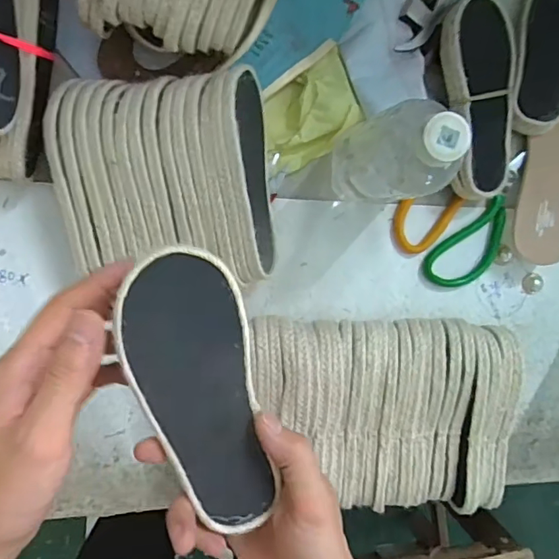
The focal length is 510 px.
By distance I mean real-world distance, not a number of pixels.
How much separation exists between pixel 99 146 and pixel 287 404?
0.251 metres

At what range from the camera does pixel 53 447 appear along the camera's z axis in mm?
238

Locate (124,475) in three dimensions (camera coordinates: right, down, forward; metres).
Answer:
(-0.144, 0.182, 0.477)

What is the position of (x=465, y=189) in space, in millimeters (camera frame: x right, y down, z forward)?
(165, -80, 456)

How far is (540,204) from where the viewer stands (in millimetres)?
483

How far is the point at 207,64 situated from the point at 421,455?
38.5 centimetres

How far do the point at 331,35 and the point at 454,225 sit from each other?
207mm

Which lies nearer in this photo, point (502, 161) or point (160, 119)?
point (160, 119)

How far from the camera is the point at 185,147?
388mm

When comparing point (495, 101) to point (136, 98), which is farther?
point (495, 101)

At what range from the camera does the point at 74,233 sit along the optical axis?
1.359 feet

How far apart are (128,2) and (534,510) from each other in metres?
1.405

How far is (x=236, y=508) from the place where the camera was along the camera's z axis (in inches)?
12.00

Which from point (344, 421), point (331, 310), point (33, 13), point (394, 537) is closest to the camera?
point (33, 13)

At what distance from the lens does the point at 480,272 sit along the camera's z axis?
1.637ft

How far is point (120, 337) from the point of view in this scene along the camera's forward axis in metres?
0.277

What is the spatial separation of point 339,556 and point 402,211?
0.987ft

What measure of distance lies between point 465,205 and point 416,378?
0.175m

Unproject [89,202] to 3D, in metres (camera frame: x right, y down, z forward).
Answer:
(-0.150, -0.060, 0.403)

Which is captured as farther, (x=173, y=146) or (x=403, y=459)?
(x=403, y=459)

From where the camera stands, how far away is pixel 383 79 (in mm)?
448

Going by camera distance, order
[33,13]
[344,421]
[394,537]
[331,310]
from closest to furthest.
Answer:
[33,13]
[344,421]
[331,310]
[394,537]

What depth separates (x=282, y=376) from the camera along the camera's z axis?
41.5 centimetres
